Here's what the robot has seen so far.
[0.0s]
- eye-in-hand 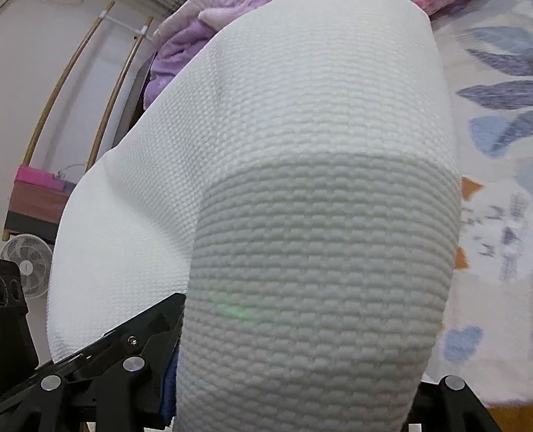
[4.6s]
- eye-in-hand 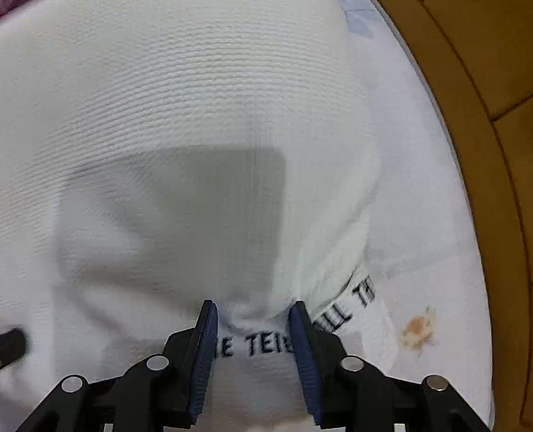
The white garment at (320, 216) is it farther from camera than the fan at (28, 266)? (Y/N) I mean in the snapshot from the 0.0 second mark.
N
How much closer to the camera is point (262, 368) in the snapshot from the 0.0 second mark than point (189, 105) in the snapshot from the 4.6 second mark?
4.9 cm
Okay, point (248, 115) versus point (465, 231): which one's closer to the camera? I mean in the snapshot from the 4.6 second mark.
point (248, 115)
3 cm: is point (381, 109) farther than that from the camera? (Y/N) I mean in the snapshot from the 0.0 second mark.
Y
